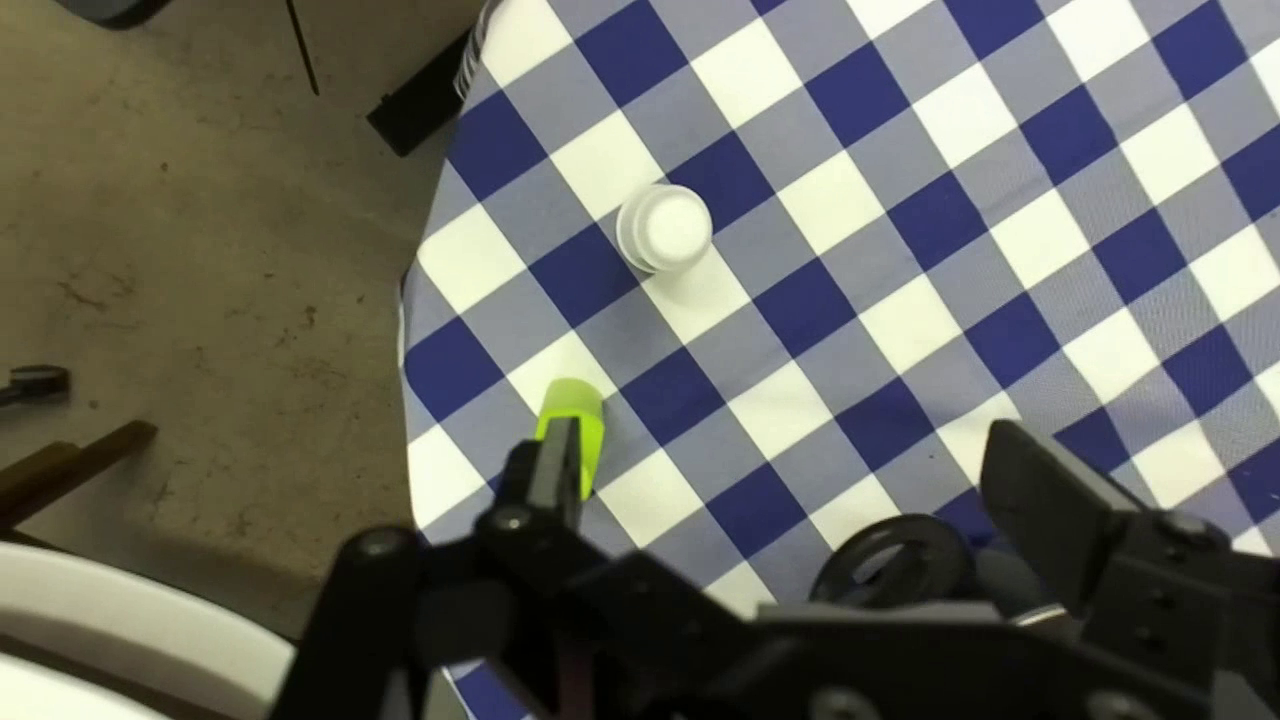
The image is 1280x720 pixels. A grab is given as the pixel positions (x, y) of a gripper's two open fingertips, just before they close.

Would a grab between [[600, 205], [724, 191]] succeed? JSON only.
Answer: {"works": true}

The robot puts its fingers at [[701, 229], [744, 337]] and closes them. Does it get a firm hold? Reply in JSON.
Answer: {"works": false, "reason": "finger_hits_object"}

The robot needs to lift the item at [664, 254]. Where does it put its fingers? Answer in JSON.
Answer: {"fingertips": [[641, 175], [690, 285]]}

